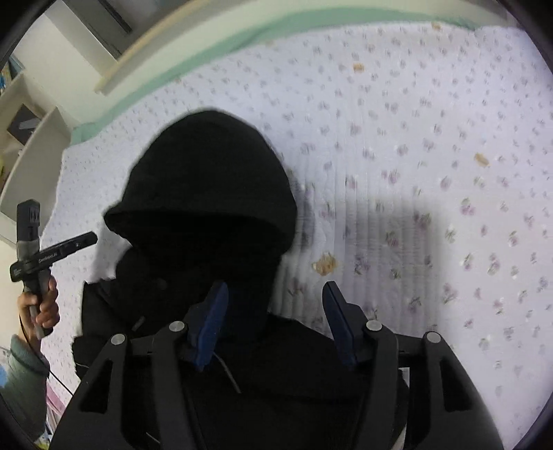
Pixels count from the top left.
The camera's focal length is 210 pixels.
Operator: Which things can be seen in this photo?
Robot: The photo shows black clothing or fabric, a patterned bed covering, a hand holding a black gripper device, and parts of black grippers in the foreground.
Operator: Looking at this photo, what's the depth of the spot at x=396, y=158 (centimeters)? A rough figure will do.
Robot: About 18 cm.
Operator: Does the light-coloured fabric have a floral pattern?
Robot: Yes, it does.
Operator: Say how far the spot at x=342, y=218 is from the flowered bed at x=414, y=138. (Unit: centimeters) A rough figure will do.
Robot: About 13 cm.
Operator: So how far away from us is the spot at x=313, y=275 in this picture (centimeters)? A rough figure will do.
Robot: About 18 cm.
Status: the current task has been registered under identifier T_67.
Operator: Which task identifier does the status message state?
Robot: The status message states the task identifier T_67.
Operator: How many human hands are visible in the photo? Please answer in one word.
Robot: One
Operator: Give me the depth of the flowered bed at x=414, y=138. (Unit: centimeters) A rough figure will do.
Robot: About 18 cm.
